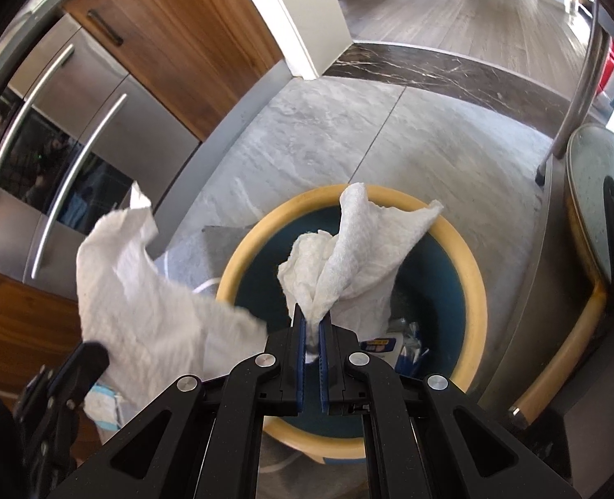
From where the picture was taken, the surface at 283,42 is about 62.6 cm away.
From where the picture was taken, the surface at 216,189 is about 70.4 cm away.
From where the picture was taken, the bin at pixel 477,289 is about 16.5 cm away.
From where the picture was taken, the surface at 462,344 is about 16.6 cm away.
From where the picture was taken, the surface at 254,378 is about 6.7 cm away.
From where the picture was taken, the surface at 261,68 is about 66.5 cm away.
